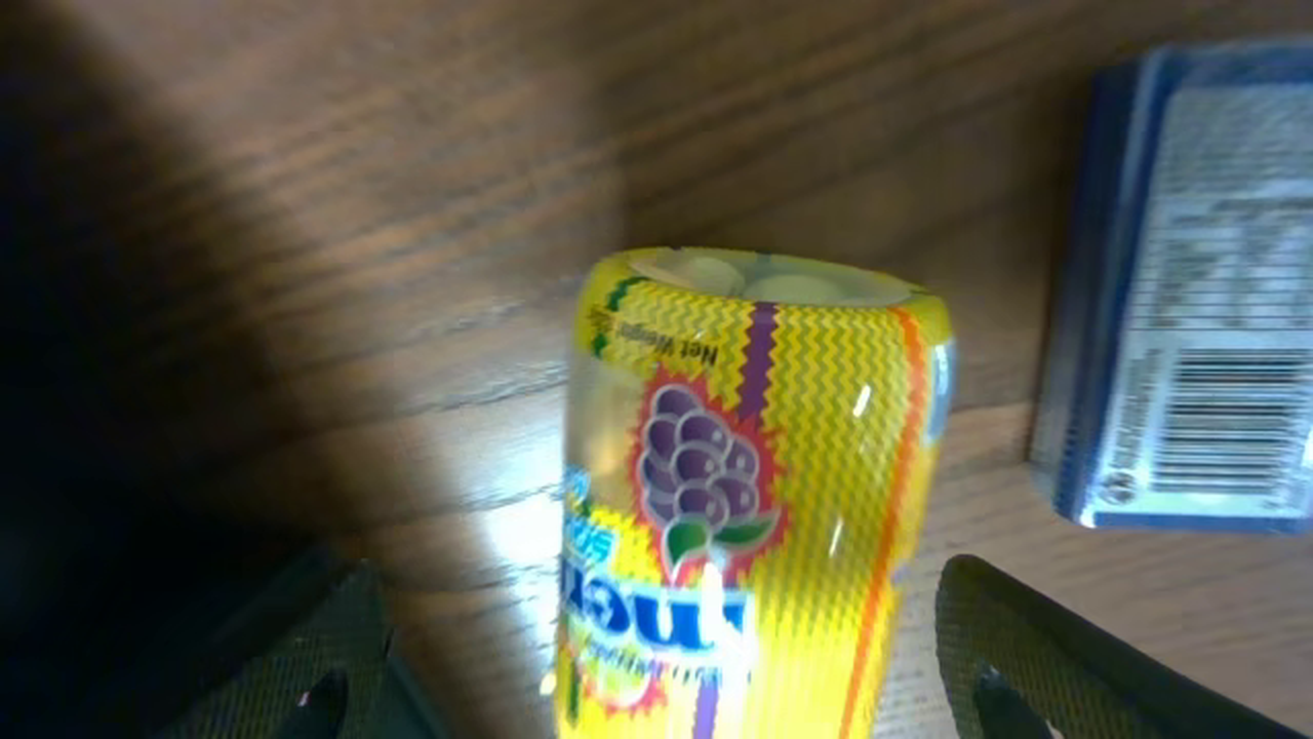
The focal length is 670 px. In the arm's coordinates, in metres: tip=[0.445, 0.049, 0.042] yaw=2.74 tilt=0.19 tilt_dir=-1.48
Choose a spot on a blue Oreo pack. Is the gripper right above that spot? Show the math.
Blue Oreo pack: pixel (1170, 450)
Going straight down, the gripper lands at: (649, 610)
Offset right in the picture ≈ 0.084 m
Offset up in the picture ≈ 0.018 m
Picture right, in the arm's axes = (cos(yaw), sin(yaw)) = (cos(2.74), sin(2.74)) = (-0.920, 0.391)
Picture up, in the arm's axes = (-sin(yaw), cos(yaw)) = (-0.391, -0.920)
Move = offset right × picture right + offset up × picture up = 0.084 × (-0.920, 0.391) + 0.018 × (-0.391, -0.920) = (-0.084, 0.016) m
Goal = tip + move = (0.445, 0.049) + (-0.084, 0.016) = (0.361, 0.065) m
Distance to move = √((-0.084)² + 0.016²) = 0.086 m
Lined up (within 0.02 m)? 0.086 ≥ 0.02, so no
